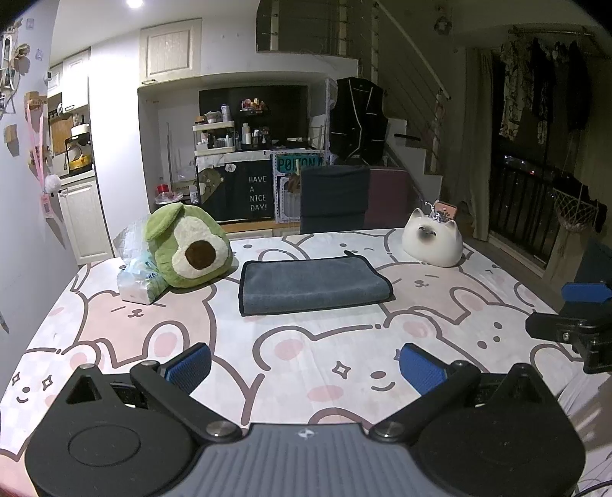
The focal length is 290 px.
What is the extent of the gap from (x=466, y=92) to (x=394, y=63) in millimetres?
1155

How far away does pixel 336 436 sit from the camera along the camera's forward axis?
5.8 centimetres

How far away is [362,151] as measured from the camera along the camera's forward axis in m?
2.08

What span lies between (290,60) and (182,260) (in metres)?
1.89

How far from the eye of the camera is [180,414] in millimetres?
65

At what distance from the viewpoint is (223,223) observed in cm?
227.9

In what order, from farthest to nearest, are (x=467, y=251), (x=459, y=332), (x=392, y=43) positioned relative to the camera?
(x=392, y=43)
(x=467, y=251)
(x=459, y=332)

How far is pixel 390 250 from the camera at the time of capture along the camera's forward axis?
0.75 meters

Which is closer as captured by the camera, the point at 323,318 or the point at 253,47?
the point at 323,318

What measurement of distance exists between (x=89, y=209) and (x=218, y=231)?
205.6cm

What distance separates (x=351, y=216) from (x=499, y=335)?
3.803ft

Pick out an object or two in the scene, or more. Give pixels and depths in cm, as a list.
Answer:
- grey towel (311, 285): 58.1 cm
- cartoon-print table (313, 367): 41.0 cm
- avocado plush (187, 247): 55.5 cm
- white cat figurine (432, 243): 65.9 cm
- plastic packet (139, 277): 50.5 cm

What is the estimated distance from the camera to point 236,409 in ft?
1.11

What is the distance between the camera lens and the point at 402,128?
2.06 meters

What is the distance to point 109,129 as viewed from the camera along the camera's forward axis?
1.55 m

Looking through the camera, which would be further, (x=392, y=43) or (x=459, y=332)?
(x=392, y=43)

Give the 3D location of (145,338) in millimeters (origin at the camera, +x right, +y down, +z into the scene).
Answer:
(-282, 106, 443)

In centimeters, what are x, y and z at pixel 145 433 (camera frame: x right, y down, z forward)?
(-3.7, 3.6, 5.2)
